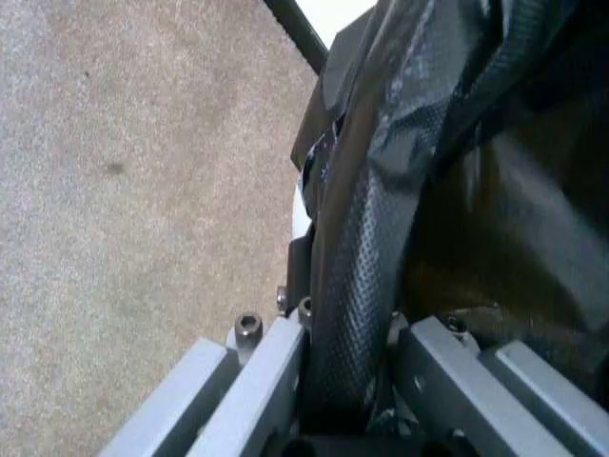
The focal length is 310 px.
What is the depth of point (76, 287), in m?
0.39
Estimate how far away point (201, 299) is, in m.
0.50
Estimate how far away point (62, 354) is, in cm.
38.2
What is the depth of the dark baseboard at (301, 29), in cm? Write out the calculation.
Actual size ≈ 4.1 cm
Opposite edges: (290, 37), (309, 24)
Apparent size = √((309 - 290)² + (37 - 24)²) = 23 px
Depth = focal length × actual size / apparent size = 310 × 4.1 / 23 = 55.3 cm
